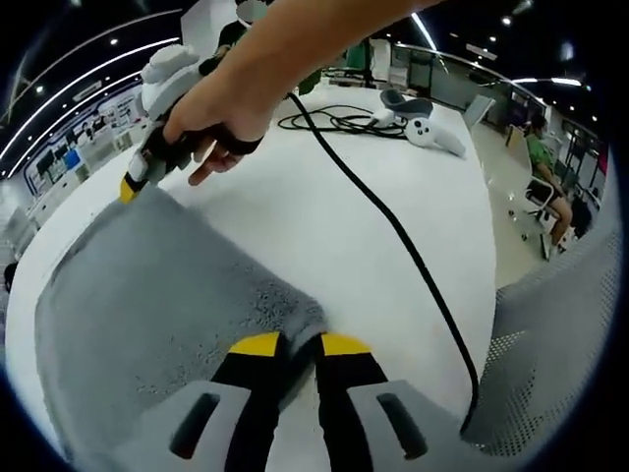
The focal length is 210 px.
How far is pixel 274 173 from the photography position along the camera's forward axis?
0.878ft

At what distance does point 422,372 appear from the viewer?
9.9 centimetres

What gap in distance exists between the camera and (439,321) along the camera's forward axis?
12.2 cm

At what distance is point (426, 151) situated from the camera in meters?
0.33

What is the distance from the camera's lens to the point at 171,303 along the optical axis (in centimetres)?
13.4

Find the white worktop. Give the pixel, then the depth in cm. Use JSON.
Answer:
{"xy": [325, 226], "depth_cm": 19.3}

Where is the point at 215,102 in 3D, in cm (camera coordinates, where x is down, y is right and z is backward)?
(-9.9, -6.7, -11.6)

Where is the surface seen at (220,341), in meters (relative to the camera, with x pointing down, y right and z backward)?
(0.064, -0.055, -0.111)

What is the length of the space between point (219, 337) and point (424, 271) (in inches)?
6.31

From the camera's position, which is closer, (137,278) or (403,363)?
(403,363)

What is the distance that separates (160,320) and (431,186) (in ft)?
1.10

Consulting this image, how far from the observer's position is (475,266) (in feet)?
0.49

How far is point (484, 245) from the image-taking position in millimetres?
166

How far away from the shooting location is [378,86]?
214.5cm

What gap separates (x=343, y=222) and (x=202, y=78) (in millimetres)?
208

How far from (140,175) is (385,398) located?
258 mm

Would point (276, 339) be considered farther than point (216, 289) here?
No
